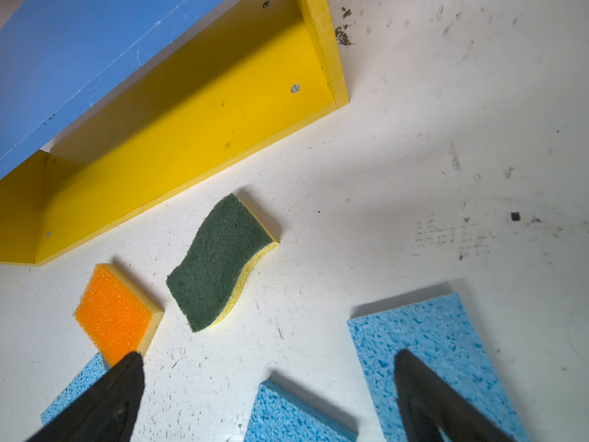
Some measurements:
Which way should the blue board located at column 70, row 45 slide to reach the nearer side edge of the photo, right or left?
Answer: left
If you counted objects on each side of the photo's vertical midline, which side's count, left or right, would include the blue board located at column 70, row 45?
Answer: left
